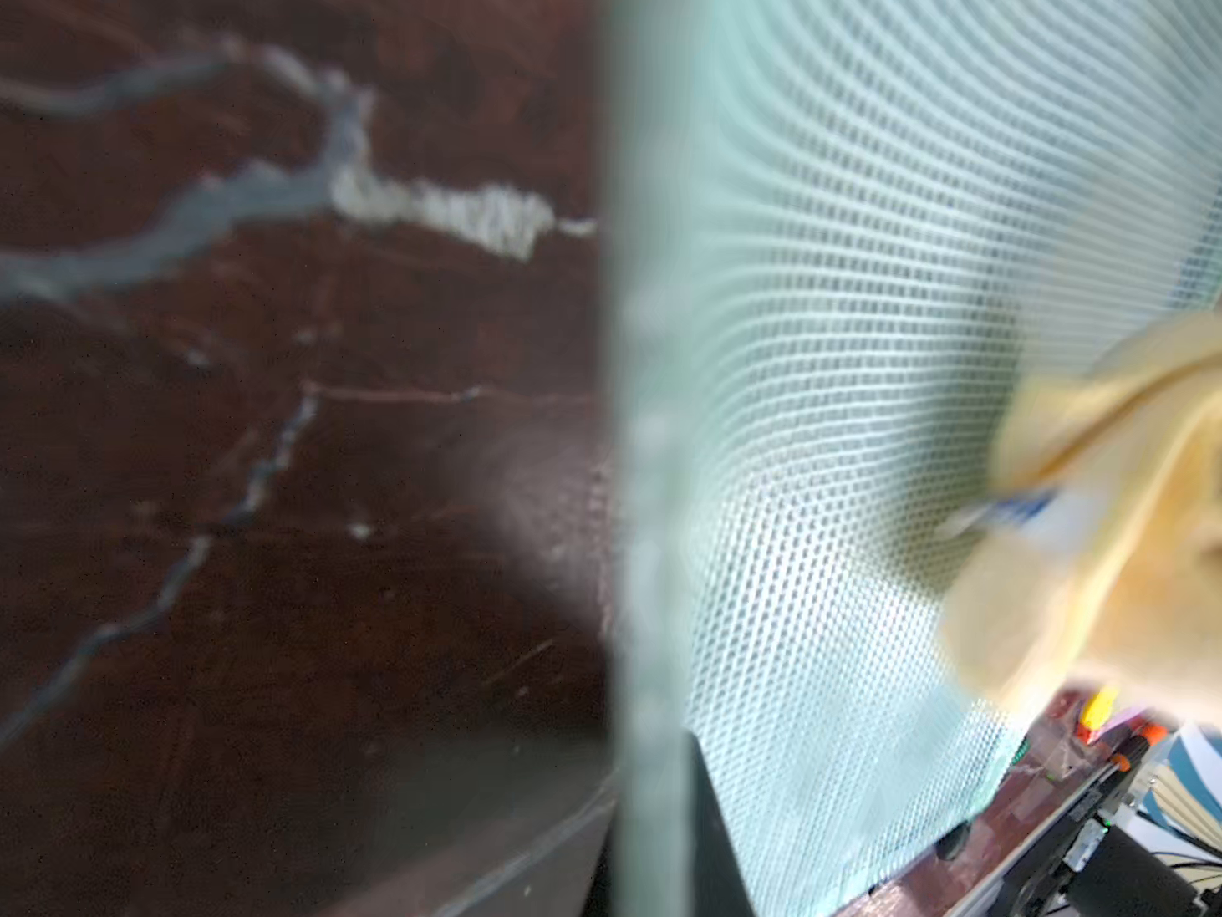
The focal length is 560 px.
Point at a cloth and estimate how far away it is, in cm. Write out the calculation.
Pixel: (1216, 543)
Opposite edges: (1199, 310), (1200, 723)
Size in the image = sqrt((1200 - 1199)^2 + (723 - 310)^2) = 413 px
Real size: about 7.3 cm
Distance from the camera = focal length * real size / size in the image = 560 * 7.3 / 413 = 9.9 cm
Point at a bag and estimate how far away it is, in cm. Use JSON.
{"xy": [862, 285], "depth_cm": 8.0}
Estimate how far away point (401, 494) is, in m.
0.062
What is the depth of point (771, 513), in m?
0.095
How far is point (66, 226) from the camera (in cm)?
4.2
